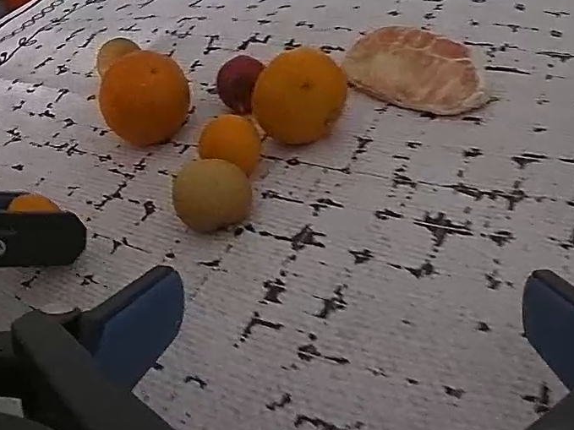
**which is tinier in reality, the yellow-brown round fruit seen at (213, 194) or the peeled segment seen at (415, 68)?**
the yellow-brown round fruit

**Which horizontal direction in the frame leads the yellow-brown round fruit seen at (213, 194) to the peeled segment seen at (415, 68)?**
right

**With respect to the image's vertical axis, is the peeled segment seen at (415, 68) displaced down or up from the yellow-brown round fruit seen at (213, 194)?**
up

